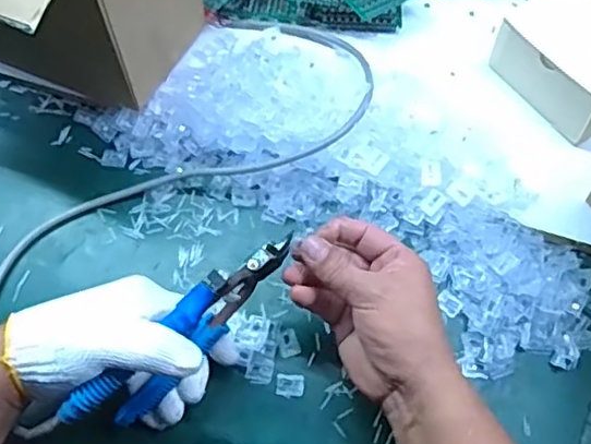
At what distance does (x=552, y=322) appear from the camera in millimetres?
519

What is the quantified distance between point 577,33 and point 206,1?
343 mm

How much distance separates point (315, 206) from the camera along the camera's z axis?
22.54 inches

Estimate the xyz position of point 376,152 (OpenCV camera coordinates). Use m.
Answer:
(0.070, -0.059, 0.562)

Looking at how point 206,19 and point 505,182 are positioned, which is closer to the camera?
point 505,182

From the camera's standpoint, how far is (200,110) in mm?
588

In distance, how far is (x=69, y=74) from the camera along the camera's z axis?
0.692 meters

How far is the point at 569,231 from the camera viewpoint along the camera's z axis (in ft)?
1.812

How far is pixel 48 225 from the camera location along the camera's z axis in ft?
1.891

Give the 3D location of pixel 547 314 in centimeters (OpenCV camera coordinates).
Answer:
(20.1, 7.4, 52.0)

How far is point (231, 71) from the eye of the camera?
1.957 ft

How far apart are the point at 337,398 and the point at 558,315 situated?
0.615 ft

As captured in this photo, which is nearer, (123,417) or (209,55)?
(123,417)

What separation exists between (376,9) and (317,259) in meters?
0.301

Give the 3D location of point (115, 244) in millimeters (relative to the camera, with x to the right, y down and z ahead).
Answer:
(-152, 20, 571)

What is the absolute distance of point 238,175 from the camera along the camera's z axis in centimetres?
58.2

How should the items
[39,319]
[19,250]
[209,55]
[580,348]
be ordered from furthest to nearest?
[209,55]
[19,250]
[580,348]
[39,319]

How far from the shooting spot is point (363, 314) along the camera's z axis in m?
0.438

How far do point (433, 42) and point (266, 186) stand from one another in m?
0.227

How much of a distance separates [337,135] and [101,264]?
22.6 cm

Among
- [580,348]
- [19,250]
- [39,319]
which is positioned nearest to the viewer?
[39,319]

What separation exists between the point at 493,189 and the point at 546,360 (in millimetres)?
145

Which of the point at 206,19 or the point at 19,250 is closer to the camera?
the point at 19,250
